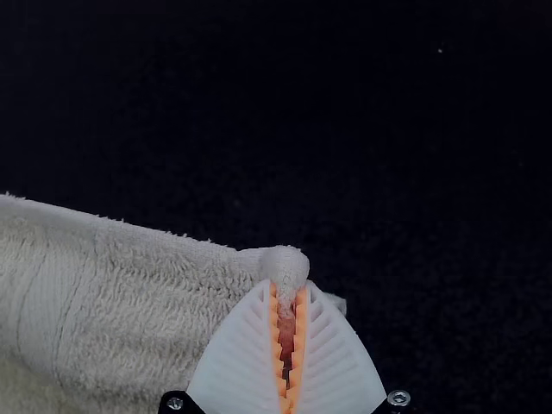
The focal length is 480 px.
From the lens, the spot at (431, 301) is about 191 mm away.
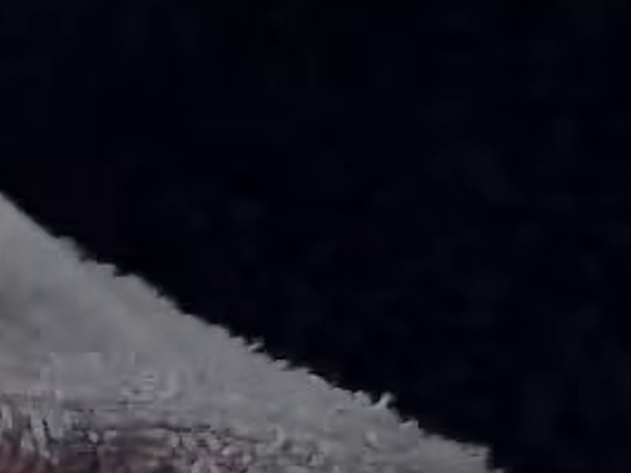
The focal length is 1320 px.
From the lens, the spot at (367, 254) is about 169 mm away.
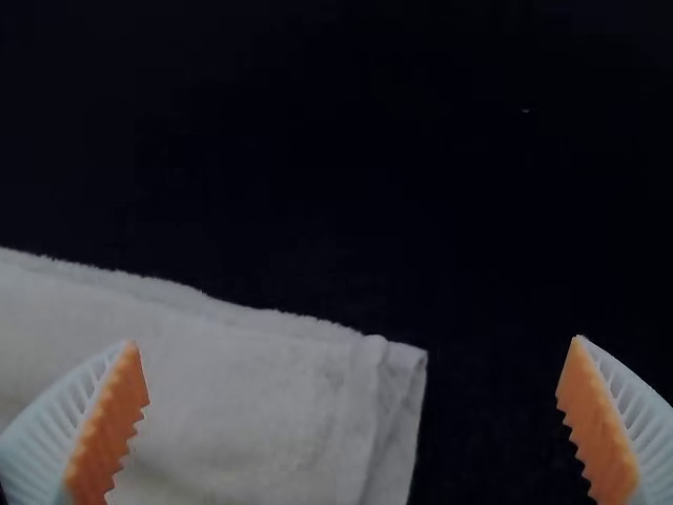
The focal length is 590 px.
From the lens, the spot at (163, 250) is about 270 mm away.
